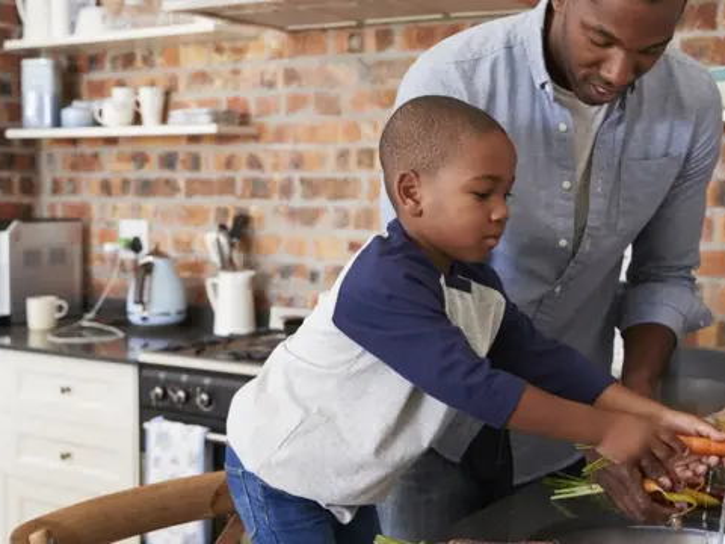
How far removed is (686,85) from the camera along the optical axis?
1.62 metres

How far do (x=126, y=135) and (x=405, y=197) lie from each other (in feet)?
7.86

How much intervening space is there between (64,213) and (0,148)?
31 centimetres

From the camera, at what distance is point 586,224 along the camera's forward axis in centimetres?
156

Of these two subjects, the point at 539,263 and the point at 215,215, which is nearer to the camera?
the point at 539,263

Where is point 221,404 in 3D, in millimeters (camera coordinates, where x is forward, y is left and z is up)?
(2771, 362, -339)

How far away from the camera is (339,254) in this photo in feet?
10.8

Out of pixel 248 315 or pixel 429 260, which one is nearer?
pixel 429 260

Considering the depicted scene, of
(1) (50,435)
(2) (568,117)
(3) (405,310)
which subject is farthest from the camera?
(1) (50,435)

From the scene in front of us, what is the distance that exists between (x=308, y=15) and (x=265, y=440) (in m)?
1.93

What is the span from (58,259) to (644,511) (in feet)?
9.17

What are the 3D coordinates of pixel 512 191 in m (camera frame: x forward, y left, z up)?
(1.53, -0.21, 0.11)

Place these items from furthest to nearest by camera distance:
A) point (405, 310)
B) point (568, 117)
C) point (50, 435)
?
point (50, 435) > point (568, 117) > point (405, 310)

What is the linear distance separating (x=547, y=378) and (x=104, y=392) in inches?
73.4

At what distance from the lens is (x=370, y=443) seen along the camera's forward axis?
4.21 ft

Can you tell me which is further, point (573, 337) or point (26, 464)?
point (26, 464)

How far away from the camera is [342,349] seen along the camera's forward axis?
4.23 feet

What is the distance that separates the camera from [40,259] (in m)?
3.66

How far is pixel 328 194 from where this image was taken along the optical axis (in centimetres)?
328

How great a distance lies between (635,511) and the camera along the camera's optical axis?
1.33 metres

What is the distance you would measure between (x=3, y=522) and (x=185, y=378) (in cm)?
88

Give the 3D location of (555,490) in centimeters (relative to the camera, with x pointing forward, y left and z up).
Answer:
(146, -26, -29)

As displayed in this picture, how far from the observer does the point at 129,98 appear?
3511 millimetres
